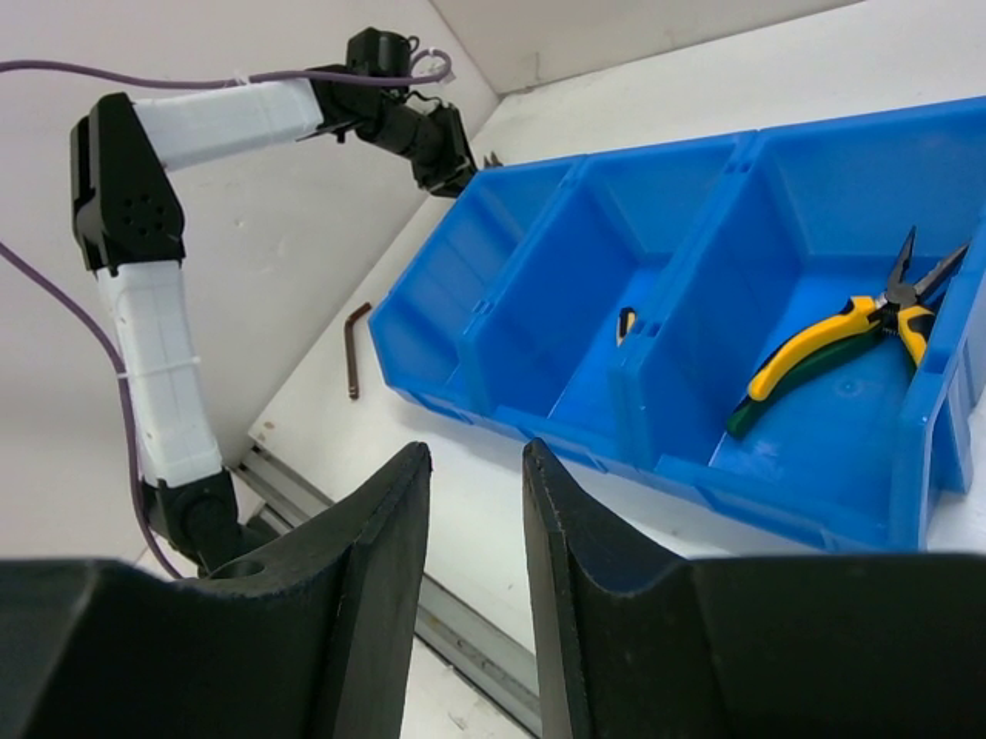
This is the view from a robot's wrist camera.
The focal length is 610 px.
Please report the left/right offset of the pliers at (898, 311) from the gripper.
Right: 244 mm
After going 400 mm forward, am I still short of the pliers at (898, 311)? Return a boolean.
False
What distance along the pointing axis separates the jaws from the glossy blue plastic tray at (737, 239)?
235 mm
